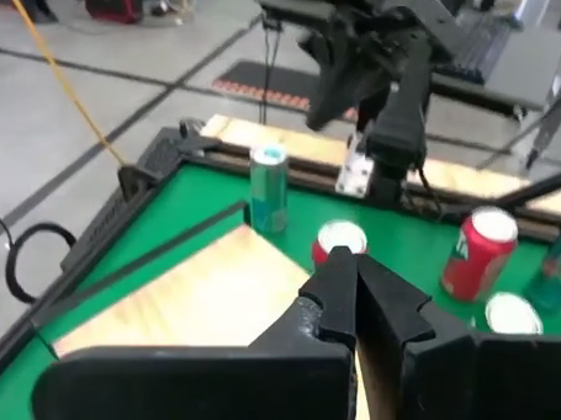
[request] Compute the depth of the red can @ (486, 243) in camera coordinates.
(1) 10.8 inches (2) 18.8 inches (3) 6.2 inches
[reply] 2
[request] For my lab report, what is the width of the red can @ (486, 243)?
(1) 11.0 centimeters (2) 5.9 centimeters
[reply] 2
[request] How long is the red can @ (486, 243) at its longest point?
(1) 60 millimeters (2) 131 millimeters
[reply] 2
